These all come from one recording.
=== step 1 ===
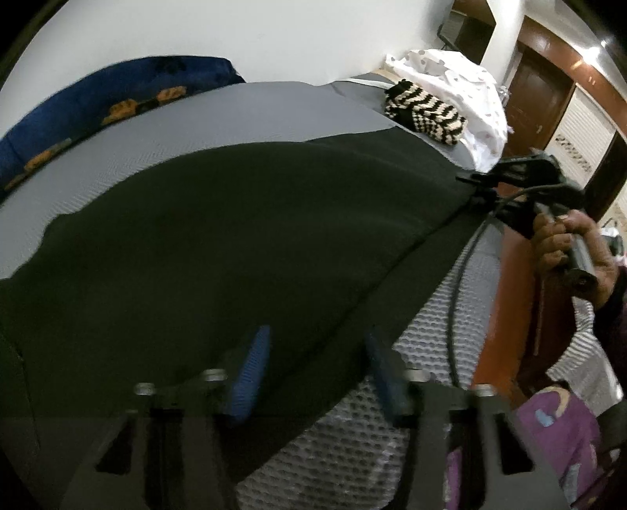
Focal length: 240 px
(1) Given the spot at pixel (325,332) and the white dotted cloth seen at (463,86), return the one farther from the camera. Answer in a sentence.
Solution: The white dotted cloth seen at (463,86) sits farther back.
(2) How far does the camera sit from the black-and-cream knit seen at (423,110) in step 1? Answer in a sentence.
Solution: It's 53.8 centimetres away.
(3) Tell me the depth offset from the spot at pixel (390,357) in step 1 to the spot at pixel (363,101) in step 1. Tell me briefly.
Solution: Looks like 52.3 centimetres.
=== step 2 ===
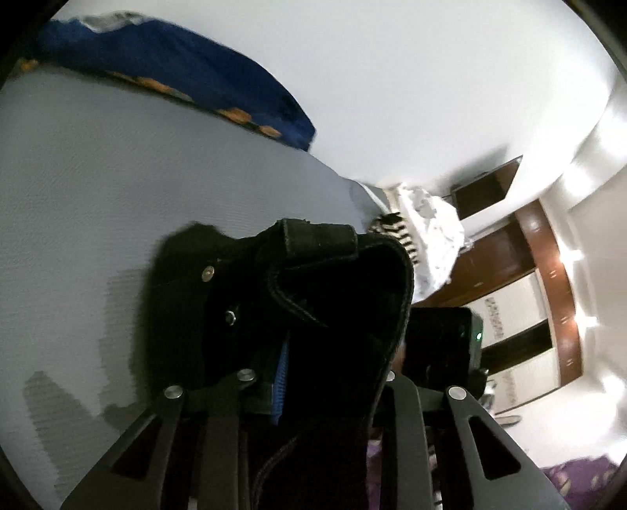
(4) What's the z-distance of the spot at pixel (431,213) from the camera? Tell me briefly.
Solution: Approximately 120.8 centimetres.
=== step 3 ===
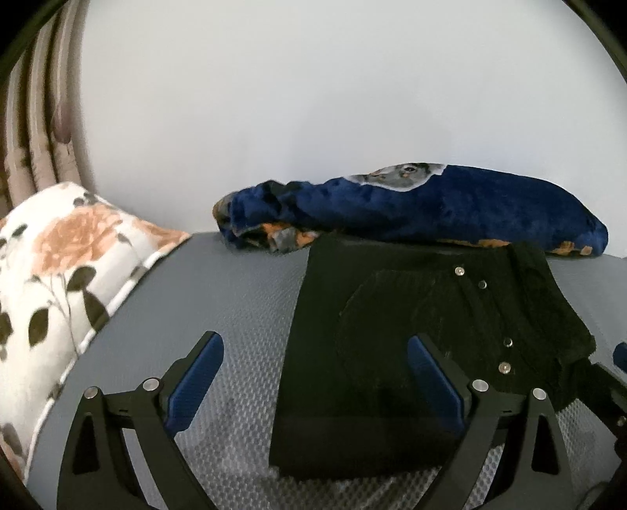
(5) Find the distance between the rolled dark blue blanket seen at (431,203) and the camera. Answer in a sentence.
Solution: I'd say 26.9 centimetres.
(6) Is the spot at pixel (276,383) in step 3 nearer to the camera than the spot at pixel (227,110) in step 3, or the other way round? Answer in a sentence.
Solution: The spot at pixel (276,383) in step 3 is closer to the camera.
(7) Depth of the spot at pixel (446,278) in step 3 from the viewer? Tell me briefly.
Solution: Roughly 20.2 centimetres from the viewpoint.
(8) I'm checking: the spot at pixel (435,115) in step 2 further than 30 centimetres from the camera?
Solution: Yes.
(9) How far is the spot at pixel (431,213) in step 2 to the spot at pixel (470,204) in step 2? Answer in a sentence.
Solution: That's roughly 54.3 centimetres.
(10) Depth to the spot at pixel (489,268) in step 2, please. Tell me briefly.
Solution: Somewhere near 348.3 centimetres.
